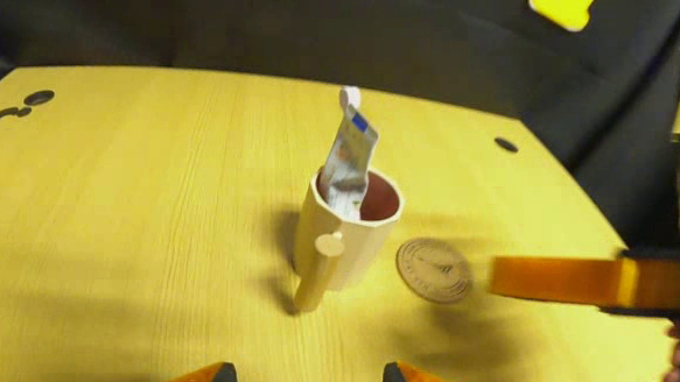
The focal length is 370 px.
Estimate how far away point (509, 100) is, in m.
0.684
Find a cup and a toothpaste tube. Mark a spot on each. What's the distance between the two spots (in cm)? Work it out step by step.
Cup: at (367, 232), depth ≈ 27.9 cm
Toothpaste tube: at (346, 168), depth ≈ 28.0 cm
Difference in the image plane ≈ 5.7 cm
Depth difference = 28.0 - 27.9 = 0.1 cm
Straight-line distance = sqrt(difference in the image plane^2 + depth difference^2) = sqrt(5.7^2 + 0.1^2) = 5.7 cm
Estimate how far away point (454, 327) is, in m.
0.322
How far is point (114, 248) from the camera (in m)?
0.301
